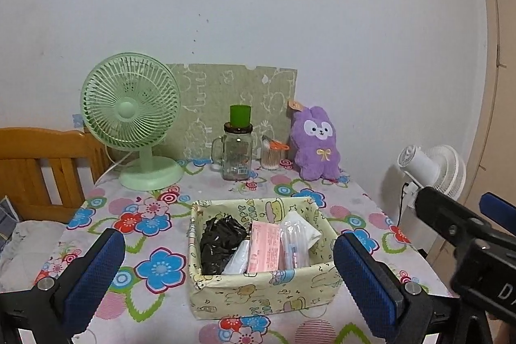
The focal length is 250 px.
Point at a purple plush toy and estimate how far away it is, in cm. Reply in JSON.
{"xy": [317, 145], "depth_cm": 65.0}
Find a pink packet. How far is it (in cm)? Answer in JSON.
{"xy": [264, 247], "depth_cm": 31.0}
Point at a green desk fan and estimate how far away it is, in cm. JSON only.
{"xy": [131, 125], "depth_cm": 47.8}
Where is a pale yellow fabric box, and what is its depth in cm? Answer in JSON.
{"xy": [258, 296], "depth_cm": 26.2}
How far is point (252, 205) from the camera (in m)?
0.388
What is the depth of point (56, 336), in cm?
4.3
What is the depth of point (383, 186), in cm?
88.9
